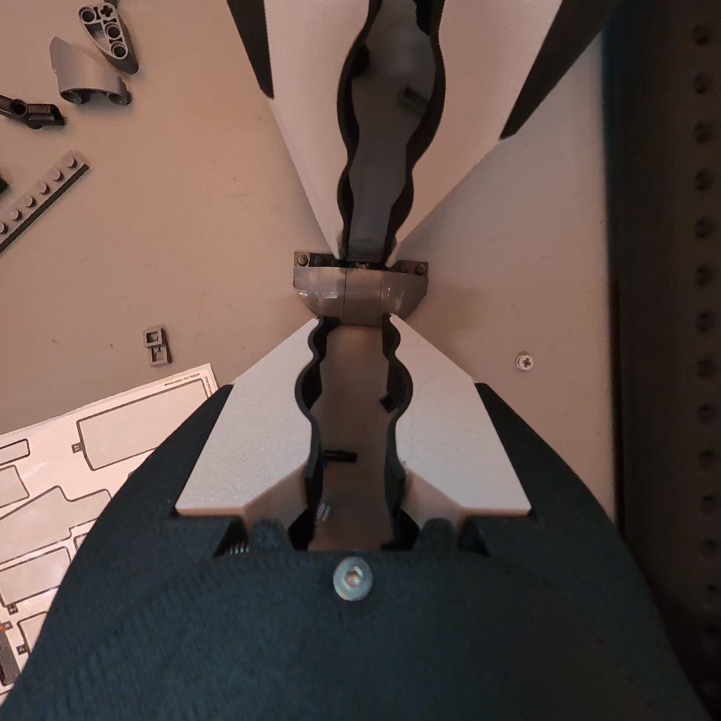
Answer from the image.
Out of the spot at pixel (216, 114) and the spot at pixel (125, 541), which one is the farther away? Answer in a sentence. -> It's the spot at pixel (216, 114).
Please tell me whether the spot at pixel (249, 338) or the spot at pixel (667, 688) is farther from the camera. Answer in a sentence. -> The spot at pixel (249, 338) is further away.
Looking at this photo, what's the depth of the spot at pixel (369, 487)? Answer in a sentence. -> Its depth is about 163 millimeters.
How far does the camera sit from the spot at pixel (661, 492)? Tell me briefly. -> Approximately 162 millimeters.
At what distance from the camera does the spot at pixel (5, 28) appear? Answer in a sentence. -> I'd estimate 133 millimeters.
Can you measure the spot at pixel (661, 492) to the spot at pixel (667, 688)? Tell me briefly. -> Approximately 160 millimeters.
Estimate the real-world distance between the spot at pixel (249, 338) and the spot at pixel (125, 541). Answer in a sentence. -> That's roughly 104 millimeters.
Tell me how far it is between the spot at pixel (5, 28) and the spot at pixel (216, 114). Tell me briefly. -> About 92 millimeters.
